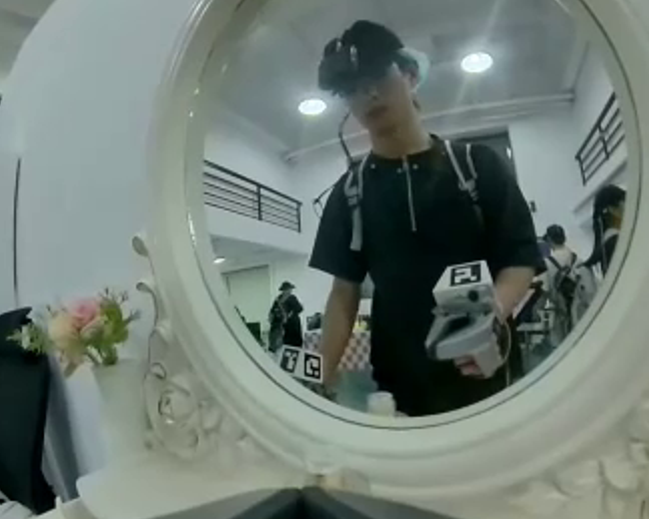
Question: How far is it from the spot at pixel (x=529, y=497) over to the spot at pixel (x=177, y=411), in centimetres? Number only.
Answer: 36.9

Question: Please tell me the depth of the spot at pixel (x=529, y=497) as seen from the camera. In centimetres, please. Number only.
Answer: 15.6

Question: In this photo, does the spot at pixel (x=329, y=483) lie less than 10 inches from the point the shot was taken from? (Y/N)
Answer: Y

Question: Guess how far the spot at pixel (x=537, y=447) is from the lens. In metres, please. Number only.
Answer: 0.158

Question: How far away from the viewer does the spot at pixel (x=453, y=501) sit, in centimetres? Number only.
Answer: 17.2

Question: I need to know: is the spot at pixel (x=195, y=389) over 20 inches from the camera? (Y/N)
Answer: N

